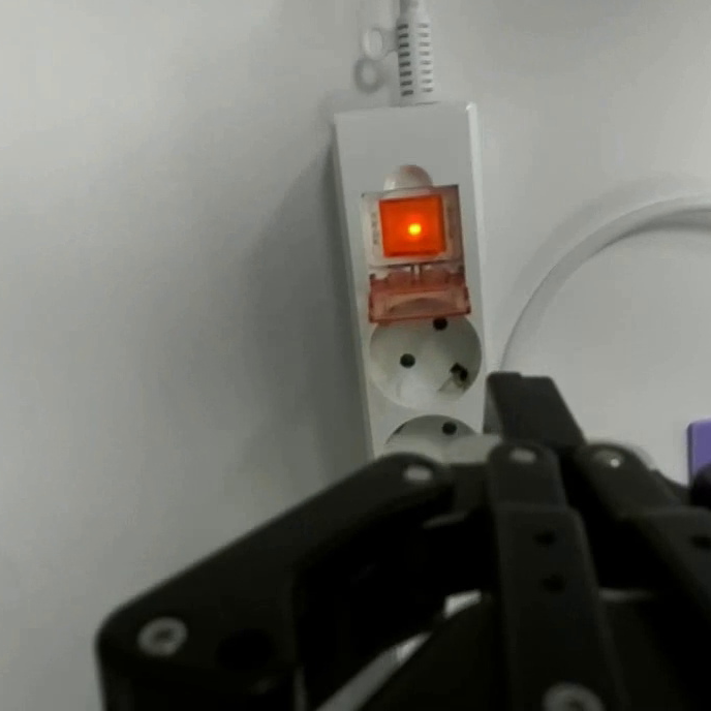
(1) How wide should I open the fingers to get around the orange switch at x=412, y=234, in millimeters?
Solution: 23 millimeters.
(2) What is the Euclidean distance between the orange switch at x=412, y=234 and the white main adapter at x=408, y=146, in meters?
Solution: 0.031 meters.
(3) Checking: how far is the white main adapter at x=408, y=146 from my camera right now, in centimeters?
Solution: 26.6 centimeters.
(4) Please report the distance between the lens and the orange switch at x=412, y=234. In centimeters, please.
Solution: 27.5 centimeters.
